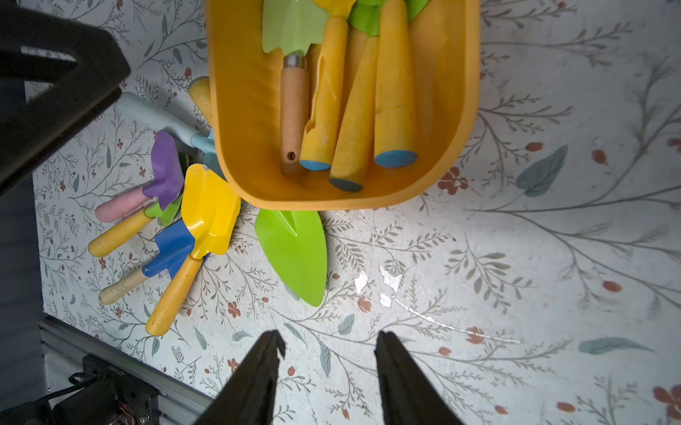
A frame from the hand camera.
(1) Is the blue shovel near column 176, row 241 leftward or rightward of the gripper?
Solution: left
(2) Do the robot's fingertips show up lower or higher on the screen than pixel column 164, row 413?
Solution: higher
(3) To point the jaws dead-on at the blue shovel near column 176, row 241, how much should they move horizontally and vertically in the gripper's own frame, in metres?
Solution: left: 0.194 m / down: 0.080 m
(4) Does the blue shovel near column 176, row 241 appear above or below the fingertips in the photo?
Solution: above
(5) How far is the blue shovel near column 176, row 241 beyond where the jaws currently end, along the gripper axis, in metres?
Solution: 0.186 m
